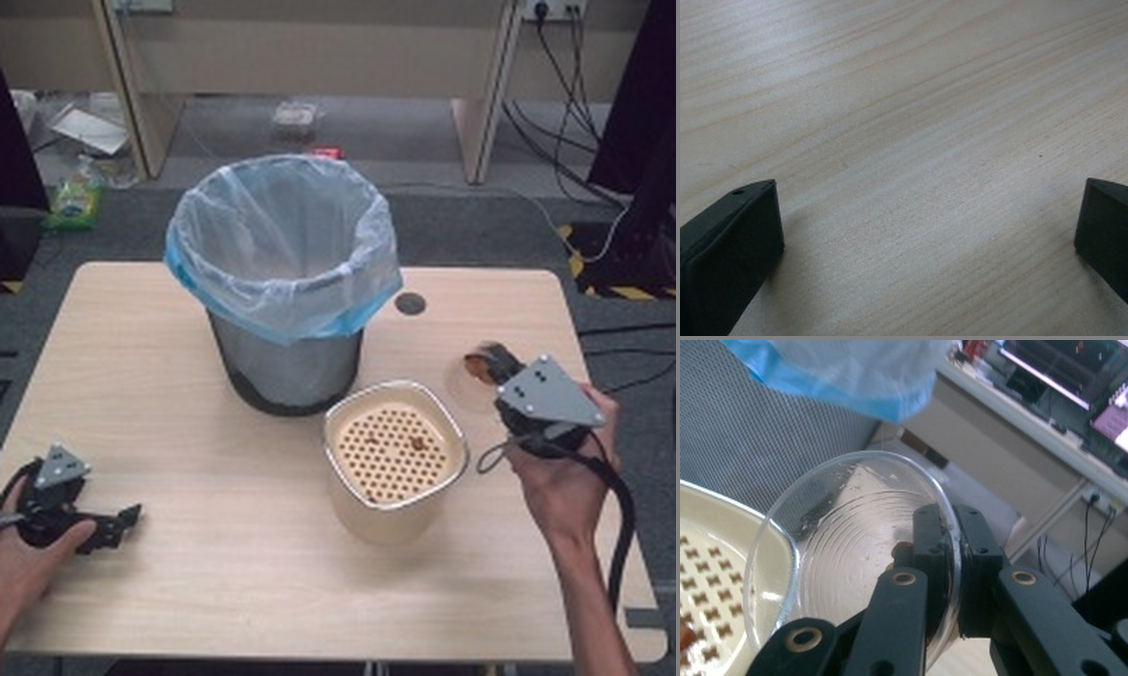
(1) Work out how far the surface at (1121, 535) is from the blue-white bag at (851, 375). Answer in centimeters. A rough figure will do.
Solution: 155 cm
(2) Between the blue-white bag at (851, 375) and the surface at (1121, 535), how much farther out is the latter? Answer in centimeters. A rough figure will do.
Solution: 114 cm
(3) What depth would a depth sensor at the camera report for the surface at (1077, 423)? Answer in centimeters. A rough figure will do.
Solution: 162 cm
